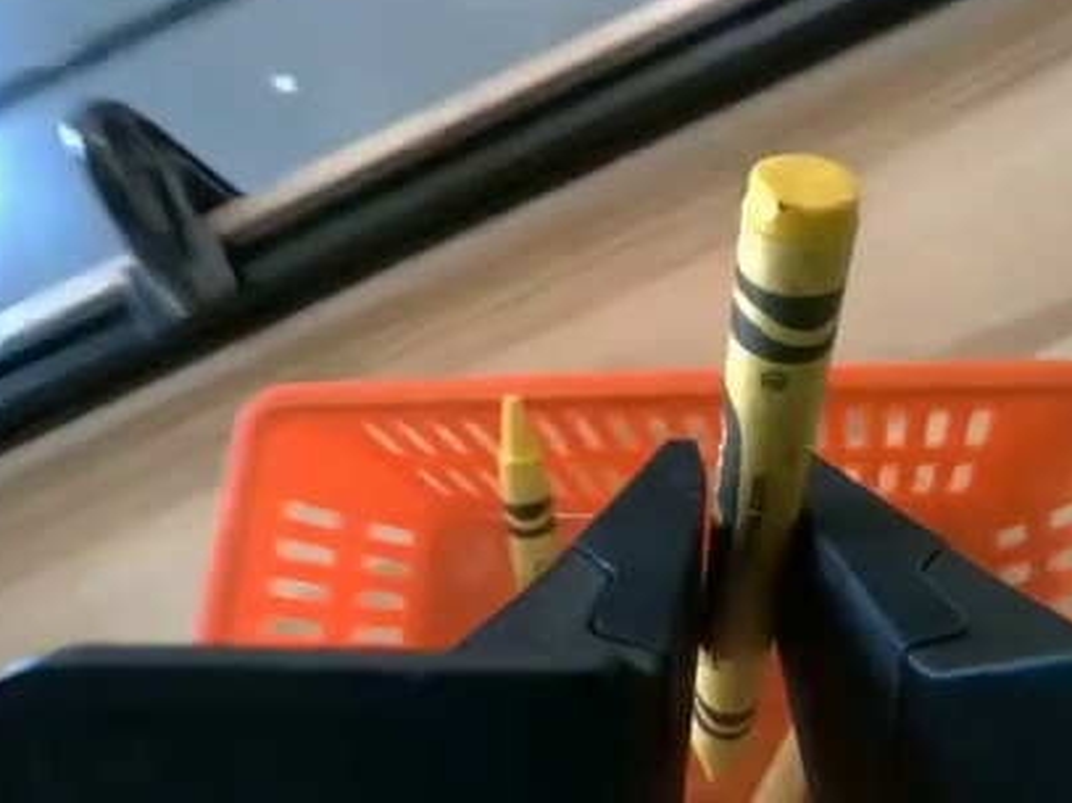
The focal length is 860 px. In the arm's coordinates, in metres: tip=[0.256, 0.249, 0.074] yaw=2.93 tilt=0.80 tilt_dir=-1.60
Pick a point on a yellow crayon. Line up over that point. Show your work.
Yellow crayon: at (778, 306)
Spot straight below the gripper: (740, 485)
Gap right in the image ~ 0.008 m
Gap up in the image ~ 0.002 m
Image right, in the arm's axes = (cos(yaw), sin(yaw)) = (cos(2.93), sin(2.93)) = (-0.978, 0.210)
Image up, in the arm's axes = (-sin(yaw), cos(yaw)) = (-0.210, -0.978)
Move = gap right * image right + gap up * image up = 0.008 * (-0.978, 0.210) + 0.002 * (-0.210, -0.978) = (-0.008, 0.000) m
Target = tip + move = (0.256, 0.249) + (-0.008, 0.000) = (0.248, 0.249) m
Distance to move = sqrt((-0.008)**2 + 0.000**2) = 0.008 m
Already lined up (within 0.02 m)? 0.008 < 0.02, so yes
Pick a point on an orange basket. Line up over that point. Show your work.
Orange basket: at (343, 512)
Spot straight below the gripper: (740, 485)
Gap right in the image ~ -0.084 m
Gap up in the image ~ 0.012 m, after correcting for the viewing angle (in raw pixels, the point is below the landing spot)
Image right, in the arm's axes = (cos(yaw), sin(yaw)) = (cos(2.93), sin(2.93)) = (-0.978, 0.210)
Image up, in the arm's axes = (-sin(yaw), cos(yaw)) = (-0.210, -0.978)
Move = gap right * image right + gap up * image up = -0.084 * (-0.978, 0.210) + 0.012 * (-0.210, -0.978) = (0.080, -0.029) m
Target = tip + move = (0.256, 0.249) + (0.080, -0.029) = (0.336, 0.220) m
Distance to move = sqrt(0.080**2 + (-0.029)**2) = 0.085 m
Already lined up (within 0.02 m)? 0.085 >= 0.02, so no
